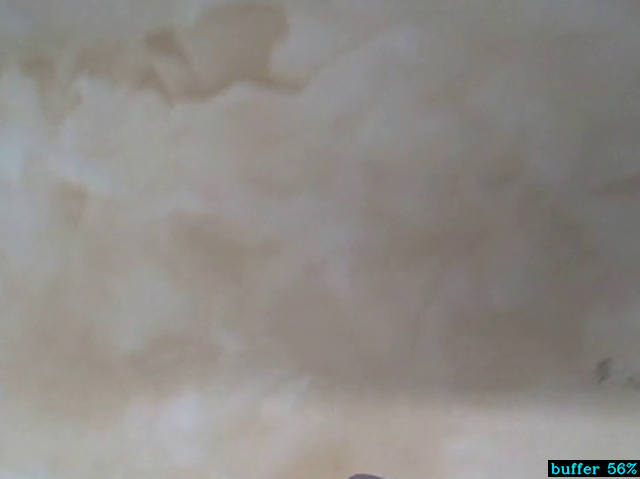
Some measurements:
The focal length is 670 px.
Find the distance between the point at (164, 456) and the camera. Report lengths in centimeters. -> approx. 17.6 cm
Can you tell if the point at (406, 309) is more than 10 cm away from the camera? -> yes
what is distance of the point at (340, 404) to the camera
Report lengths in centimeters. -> approx. 16.7 cm
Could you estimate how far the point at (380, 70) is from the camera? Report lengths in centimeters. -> approx. 17.2 cm
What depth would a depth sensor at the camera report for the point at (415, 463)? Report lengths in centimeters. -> approx. 16.1 cm
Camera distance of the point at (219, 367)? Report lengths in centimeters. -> approx. 17.5 cm
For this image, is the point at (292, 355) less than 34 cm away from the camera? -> yes
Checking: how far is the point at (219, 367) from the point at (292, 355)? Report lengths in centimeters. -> approx. 2.0 cm
